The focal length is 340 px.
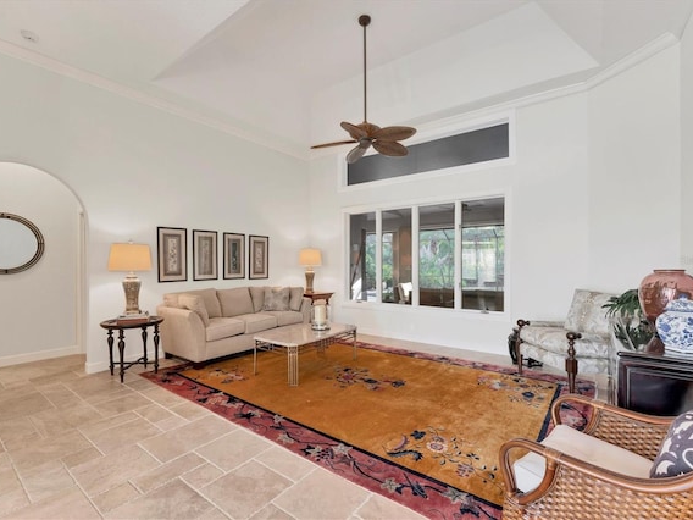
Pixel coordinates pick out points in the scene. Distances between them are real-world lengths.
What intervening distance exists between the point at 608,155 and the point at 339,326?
12.7ft

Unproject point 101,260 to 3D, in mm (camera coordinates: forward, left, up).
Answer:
(4118, 3077, -10)

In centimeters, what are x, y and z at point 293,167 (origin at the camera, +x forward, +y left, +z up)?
(679, 109, 186)

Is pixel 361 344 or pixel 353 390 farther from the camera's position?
pixel 361 344

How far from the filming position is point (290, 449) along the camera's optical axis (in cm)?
239

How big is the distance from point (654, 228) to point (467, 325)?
245 cm

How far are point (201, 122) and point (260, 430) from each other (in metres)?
4.60

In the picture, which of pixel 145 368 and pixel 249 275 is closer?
pixel 145 368

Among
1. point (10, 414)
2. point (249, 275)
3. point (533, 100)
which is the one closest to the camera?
point (10, 414)

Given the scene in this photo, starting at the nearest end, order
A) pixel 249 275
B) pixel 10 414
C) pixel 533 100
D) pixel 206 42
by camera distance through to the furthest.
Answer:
pixel 10 414 → pixel 206 42 → pixel 533 100 → pixel 249 275

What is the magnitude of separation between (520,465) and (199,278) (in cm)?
484

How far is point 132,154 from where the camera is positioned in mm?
4412

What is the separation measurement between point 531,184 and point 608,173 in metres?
0.83

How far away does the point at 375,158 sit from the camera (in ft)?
20.6

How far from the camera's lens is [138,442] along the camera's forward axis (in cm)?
244

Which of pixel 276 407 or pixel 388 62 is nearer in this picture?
pixel 276 407

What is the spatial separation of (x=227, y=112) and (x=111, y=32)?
1803 millimetres

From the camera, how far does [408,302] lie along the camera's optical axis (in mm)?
5928

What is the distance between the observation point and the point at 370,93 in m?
5.66

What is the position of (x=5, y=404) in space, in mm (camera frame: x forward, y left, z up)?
(3014, 3177, -1347)

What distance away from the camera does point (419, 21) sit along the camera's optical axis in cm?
436

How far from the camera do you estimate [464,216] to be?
211 inches

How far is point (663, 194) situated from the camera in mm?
3642
